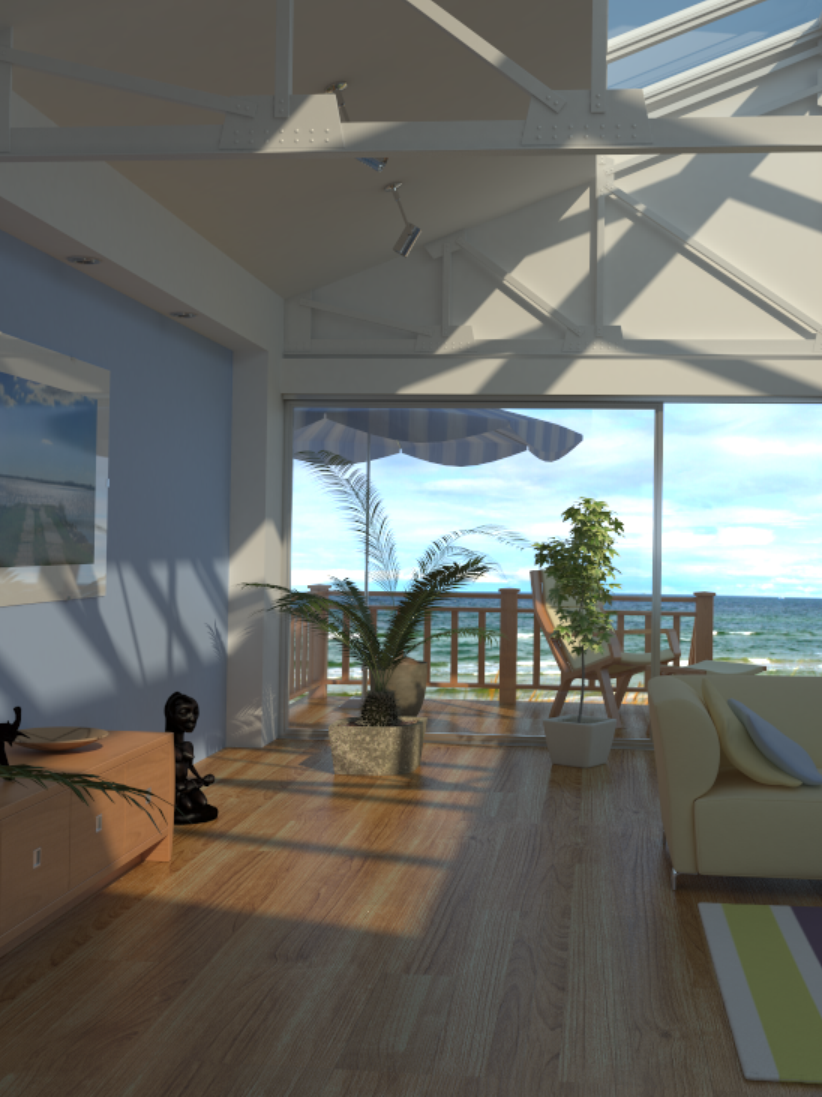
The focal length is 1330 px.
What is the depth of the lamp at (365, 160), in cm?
506.3
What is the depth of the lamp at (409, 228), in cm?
645.4
